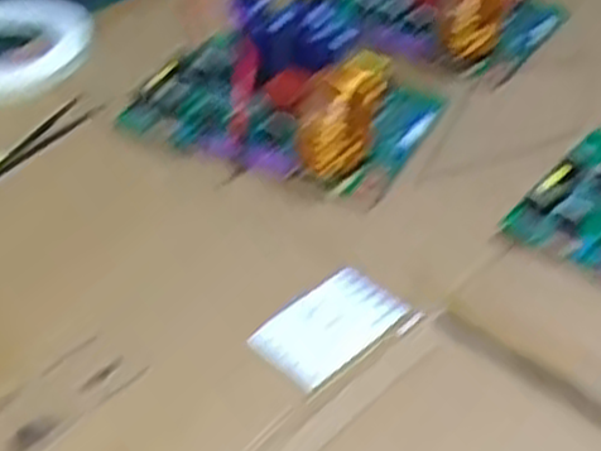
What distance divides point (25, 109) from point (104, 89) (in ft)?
0.184

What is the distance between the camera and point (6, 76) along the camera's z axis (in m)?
0.704

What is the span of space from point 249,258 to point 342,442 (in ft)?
0.463

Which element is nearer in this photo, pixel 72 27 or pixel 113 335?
pixel 113 335

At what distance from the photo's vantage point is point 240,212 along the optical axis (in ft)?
1.968

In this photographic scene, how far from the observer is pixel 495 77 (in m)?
0.705

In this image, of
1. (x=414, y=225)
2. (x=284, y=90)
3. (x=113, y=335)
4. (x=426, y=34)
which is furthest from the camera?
(x=426, y=34)

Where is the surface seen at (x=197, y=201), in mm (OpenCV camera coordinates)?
(-65, -15, 608)

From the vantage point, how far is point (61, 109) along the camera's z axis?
26.75 inches

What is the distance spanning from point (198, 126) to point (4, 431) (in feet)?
0.829

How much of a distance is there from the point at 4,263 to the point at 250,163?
16.6 centimetres

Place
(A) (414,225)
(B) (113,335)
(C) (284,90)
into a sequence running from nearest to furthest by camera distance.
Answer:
(B) (113,335) < (A) (414,225) < (C) (284,90)

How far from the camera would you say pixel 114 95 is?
0.673 meters

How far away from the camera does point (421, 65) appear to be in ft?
2.372

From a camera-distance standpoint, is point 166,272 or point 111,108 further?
point 111,108

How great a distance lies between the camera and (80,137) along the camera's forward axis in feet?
2.134

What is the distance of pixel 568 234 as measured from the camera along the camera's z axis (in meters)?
0.549

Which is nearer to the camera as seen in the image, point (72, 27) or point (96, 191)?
point (96, 191)

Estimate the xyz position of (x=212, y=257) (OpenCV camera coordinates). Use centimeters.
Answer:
(-5.1, 1.9, 56.6)

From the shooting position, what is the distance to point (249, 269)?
560mm

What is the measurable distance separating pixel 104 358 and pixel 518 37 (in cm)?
38.6

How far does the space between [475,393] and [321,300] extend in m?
0.105

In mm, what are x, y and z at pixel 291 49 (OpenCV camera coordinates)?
(-6, -122, 668)
